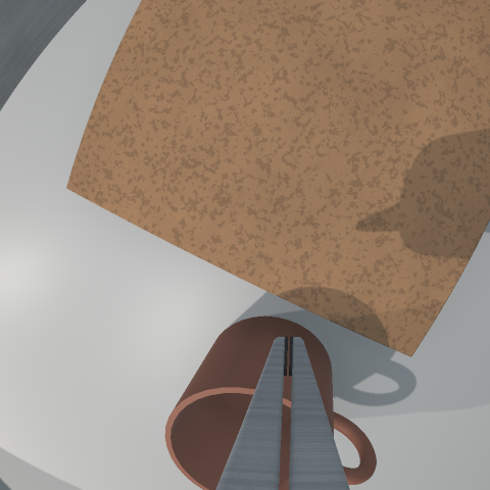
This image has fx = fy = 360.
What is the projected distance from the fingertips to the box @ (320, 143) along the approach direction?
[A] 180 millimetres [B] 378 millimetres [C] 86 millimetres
[C]

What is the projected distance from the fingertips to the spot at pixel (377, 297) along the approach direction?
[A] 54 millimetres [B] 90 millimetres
[A]

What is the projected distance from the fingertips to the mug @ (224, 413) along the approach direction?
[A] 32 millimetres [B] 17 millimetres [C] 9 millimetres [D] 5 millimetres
[A]

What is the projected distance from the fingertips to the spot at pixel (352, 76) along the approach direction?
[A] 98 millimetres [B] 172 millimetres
[A]

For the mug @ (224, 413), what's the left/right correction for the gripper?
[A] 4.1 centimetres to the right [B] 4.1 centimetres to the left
[B]

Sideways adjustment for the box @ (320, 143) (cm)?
1.3 centimetres to the right

